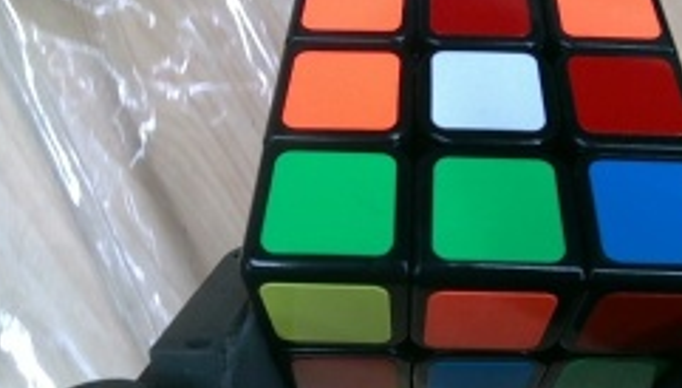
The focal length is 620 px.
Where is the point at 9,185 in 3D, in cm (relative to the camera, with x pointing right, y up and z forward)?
(-12.8, 0.3, 25.9)

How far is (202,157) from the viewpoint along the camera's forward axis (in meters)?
0.267

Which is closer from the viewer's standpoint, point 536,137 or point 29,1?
point 536,137

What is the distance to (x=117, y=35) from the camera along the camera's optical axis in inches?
10.74

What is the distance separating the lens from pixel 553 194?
7.0 centimetres

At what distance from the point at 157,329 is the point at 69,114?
0.094 metres

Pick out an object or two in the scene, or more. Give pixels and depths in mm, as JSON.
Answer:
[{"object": "scrambled puzzle cube", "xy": [485, 191], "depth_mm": 72}]

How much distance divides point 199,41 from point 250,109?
1.41 inches

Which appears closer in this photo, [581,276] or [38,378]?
[581,276]

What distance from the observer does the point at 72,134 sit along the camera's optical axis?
26.4cm

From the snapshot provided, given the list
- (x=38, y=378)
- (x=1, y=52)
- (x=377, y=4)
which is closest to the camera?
(x=377, y=4)

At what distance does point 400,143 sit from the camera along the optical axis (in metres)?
0.077

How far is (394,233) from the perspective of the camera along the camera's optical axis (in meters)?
0.070

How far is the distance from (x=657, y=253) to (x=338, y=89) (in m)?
0.044

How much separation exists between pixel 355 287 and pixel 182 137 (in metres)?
0.212

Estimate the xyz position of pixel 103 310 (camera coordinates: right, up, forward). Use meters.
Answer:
(-0.092, -0.046, 0.253)

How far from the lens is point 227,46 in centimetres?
27.7

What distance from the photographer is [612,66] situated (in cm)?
8.0
